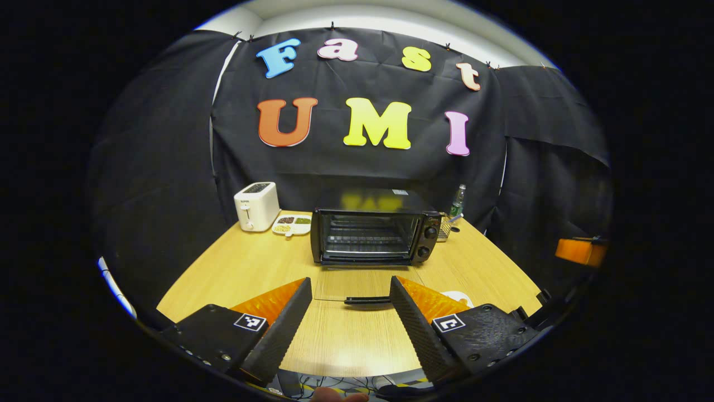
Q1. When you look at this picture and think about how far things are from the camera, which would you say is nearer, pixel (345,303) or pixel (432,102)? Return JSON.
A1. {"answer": "pixel (345,303)"}

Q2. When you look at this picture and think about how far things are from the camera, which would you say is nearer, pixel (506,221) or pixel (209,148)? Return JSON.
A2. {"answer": "pixel (209,148)"}

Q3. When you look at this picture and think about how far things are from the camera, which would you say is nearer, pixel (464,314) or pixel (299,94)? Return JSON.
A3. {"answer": "pixel (464,314)"}

